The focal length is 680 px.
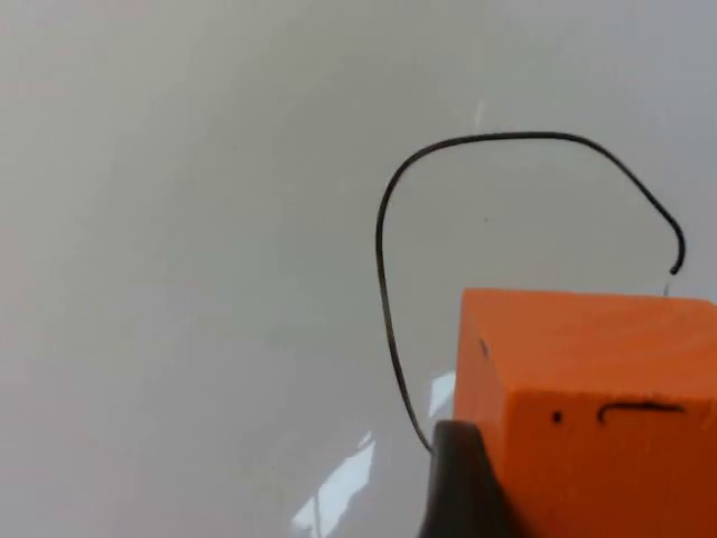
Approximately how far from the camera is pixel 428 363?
0.668 ft

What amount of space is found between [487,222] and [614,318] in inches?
3.38

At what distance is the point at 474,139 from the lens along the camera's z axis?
0.197 m

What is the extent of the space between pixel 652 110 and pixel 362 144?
84 mm

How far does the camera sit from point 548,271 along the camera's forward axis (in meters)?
0.201

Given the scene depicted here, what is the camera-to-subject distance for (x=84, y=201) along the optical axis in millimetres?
201

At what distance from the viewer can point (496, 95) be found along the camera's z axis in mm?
197

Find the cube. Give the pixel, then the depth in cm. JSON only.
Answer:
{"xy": [588, 409], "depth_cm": 8.4}

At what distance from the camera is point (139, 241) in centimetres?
20.1

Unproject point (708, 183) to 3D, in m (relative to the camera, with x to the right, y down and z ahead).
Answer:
(0.101, -0.030, 0.199)

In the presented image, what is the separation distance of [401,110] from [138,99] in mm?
76

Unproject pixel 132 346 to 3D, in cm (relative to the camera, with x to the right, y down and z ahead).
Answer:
(-6.7, 1.7, 20.4)

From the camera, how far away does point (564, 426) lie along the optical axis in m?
0.085

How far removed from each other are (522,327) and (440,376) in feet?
0.313

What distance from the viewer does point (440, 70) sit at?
0.197 metres
